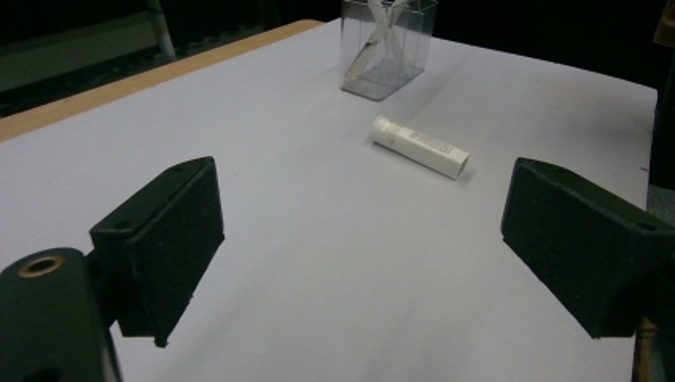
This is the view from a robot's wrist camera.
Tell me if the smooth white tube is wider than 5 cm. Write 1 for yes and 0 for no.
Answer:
0
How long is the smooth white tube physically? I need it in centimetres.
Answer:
approximately 8.9 cm
